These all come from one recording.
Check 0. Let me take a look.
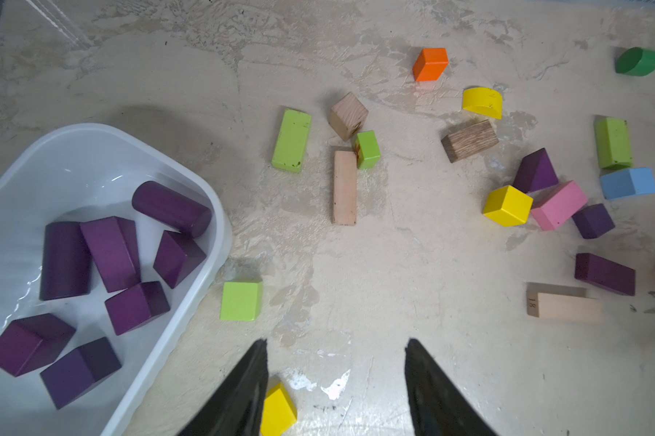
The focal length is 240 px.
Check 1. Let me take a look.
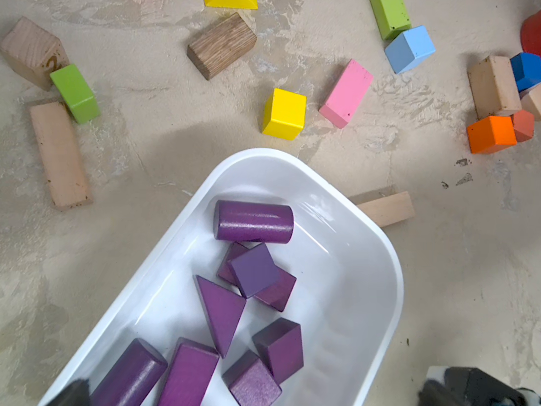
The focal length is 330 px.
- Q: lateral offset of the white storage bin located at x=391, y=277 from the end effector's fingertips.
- Right: 97 millimeters
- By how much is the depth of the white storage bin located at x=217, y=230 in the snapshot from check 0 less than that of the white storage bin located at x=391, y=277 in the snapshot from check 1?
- 54 millimeters
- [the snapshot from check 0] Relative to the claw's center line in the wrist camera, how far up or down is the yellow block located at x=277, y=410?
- Down: 149 millimeters
